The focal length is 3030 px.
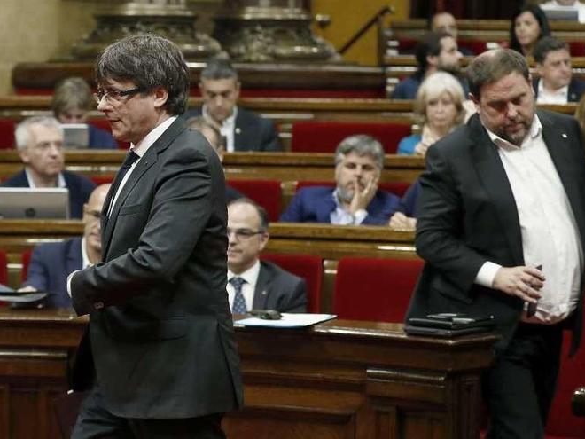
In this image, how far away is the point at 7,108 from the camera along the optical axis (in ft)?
52.3

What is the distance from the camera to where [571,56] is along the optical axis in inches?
763

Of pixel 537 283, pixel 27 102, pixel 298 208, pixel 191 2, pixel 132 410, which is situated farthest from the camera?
pixel 191 2

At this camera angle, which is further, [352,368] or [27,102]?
[27,102]

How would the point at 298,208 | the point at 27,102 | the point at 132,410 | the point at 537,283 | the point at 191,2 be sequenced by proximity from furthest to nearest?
the point at 191,2
the point at 27,102
the point at 298,208
the point at 537,283
the point at 132,410

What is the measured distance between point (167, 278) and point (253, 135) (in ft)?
29.3

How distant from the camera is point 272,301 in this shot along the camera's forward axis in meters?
8.84

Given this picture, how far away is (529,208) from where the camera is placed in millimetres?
7041

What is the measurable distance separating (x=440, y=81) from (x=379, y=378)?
617 cm

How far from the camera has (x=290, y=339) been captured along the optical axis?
7.14 metres

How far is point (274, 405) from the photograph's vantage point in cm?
718

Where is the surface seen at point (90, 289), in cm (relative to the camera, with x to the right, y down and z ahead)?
(-37, 13, 550)

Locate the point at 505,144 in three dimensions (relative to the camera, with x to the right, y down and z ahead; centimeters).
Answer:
(50, -18, 714)

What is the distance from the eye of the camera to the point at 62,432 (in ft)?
21.4

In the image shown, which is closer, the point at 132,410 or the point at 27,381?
the point at 132,410

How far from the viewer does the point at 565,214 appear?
7081 millimetres

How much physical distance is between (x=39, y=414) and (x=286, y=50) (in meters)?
11.0

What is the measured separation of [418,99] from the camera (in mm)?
13194

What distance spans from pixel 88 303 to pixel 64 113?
9019mm

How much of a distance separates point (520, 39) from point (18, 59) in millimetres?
3337

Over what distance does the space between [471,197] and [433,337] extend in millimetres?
472

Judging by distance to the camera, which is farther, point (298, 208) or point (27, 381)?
point (298, 208)

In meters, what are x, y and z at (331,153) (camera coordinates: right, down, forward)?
(0.17, -0.29, 13.24)
